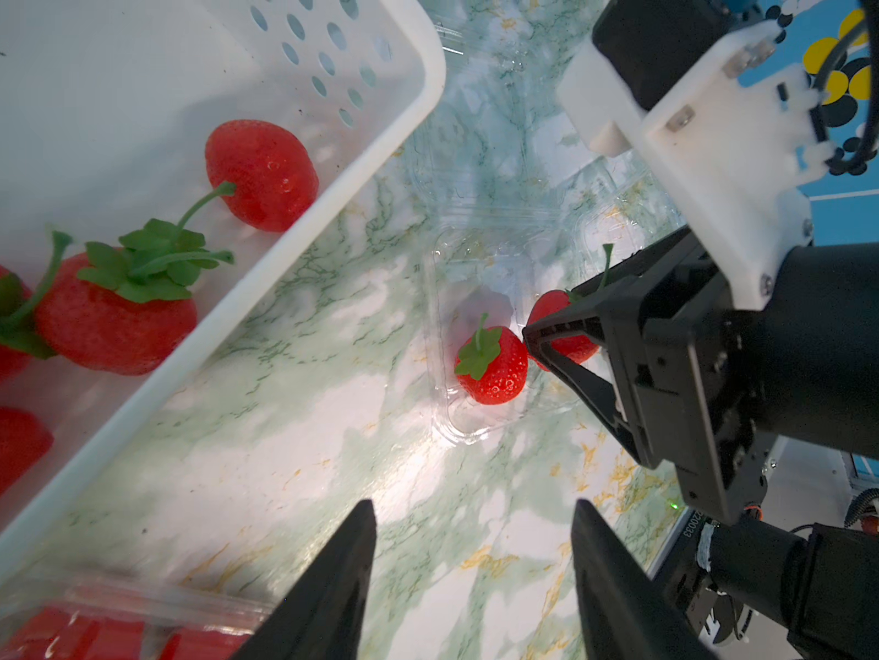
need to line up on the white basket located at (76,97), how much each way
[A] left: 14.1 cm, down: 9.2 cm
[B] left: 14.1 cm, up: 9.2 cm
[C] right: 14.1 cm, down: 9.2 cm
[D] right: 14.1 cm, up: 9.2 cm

[B] left: 14.1 cm, up: 9.2 cm

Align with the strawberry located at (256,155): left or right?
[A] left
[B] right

[A] left

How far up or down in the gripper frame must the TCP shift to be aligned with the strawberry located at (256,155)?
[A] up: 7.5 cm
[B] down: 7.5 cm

[A] up: 7.5 cm

